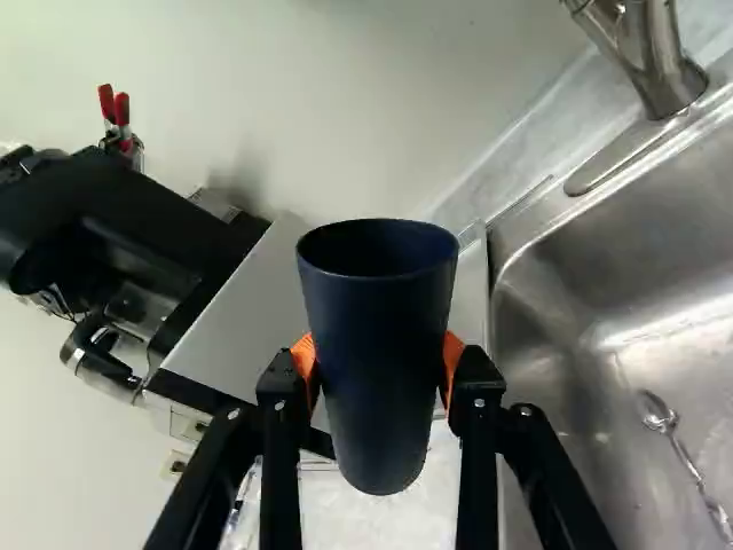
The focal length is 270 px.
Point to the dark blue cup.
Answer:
(383, 344)

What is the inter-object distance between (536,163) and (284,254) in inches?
17.28

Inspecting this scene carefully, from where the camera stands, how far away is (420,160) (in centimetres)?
48.6

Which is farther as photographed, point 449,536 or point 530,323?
point 530,323

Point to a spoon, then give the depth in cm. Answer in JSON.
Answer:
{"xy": [659, 415], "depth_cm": 32.5}

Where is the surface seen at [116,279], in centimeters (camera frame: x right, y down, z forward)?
(-45.6, -1.3, 47.5)

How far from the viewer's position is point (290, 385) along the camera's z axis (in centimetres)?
12.6

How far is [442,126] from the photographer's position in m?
0.44

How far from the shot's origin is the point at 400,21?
1.178 ft

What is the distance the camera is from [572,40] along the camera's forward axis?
334 millimetres

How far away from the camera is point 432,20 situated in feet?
1.15

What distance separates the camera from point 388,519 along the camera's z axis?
337 millimetres

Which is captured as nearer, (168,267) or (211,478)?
(211,478)

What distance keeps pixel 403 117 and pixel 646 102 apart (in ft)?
0.99

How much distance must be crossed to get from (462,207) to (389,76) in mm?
239

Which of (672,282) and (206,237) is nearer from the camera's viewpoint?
(672,282)

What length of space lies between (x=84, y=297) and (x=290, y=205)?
39.9cm

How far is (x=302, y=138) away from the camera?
50.4 cm

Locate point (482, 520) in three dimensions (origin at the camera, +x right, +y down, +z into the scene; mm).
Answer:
(32, 71, 82)
